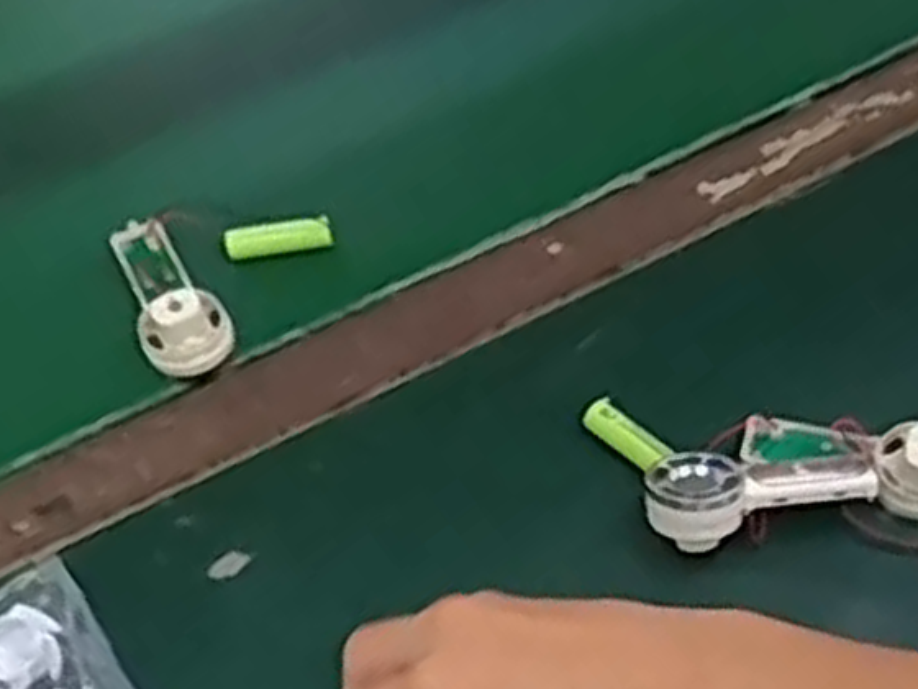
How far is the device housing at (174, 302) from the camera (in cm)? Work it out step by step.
Edge pixels: (126, 224), (214, 371)
True size ≈ 7.9 cm
Size in the image = √((214 − 126)² + (371 − 224)²) = 171 px
Focal length ≈ 1270 px
Depth = focal length × true size / size in the image = 1270 × 7.9 / 171 = 58.7 cm
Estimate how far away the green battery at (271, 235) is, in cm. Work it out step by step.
Edge pixels: (223, 245), (331, 229)
True size ≈ 5.3 cm
Size in the image = √((331 − 223)² + (245 − 229)²) = 109 px
Depth = focal length × true size / size in the image = 1270 × 5.3 / 109 = 61.8 cm
